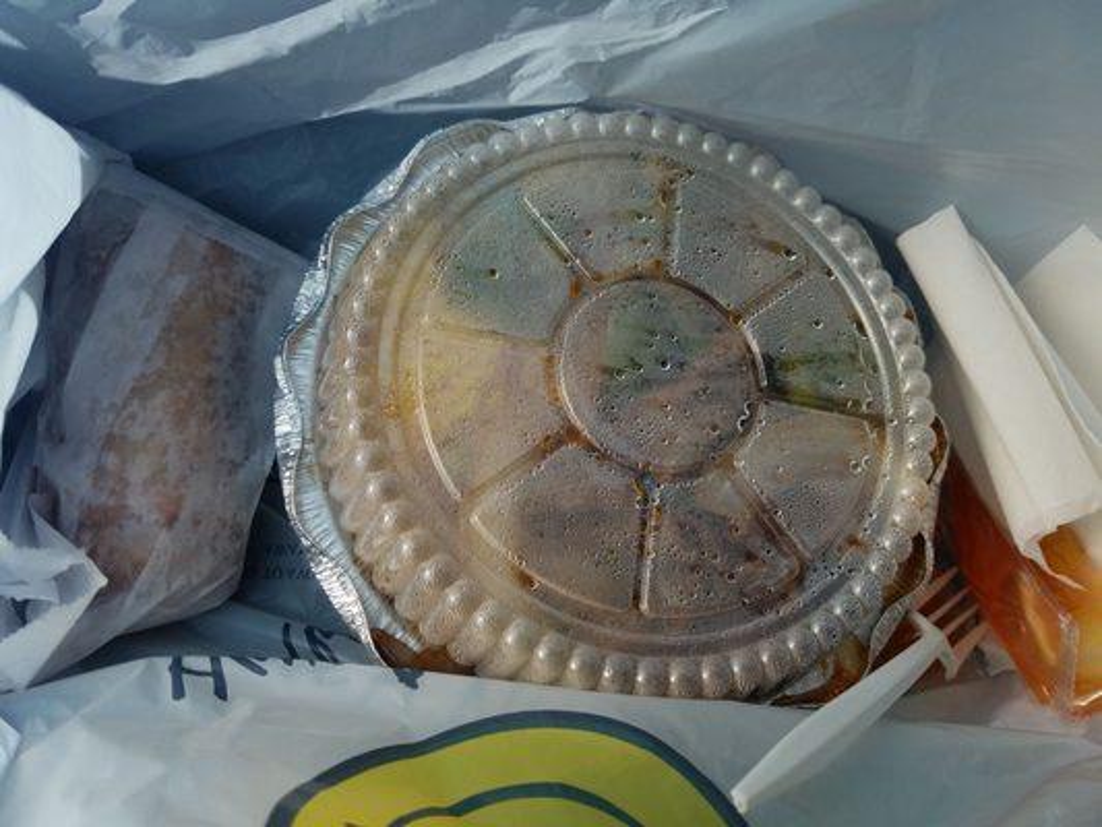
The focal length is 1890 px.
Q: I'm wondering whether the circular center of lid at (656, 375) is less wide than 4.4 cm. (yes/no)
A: no
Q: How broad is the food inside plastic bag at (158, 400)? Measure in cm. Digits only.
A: 8.1
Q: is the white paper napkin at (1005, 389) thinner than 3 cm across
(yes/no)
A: no
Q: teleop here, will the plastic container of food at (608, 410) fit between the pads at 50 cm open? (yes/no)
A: yes
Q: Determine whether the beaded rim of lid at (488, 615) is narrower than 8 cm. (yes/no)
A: no
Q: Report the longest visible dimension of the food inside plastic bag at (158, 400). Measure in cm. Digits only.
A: 15.9
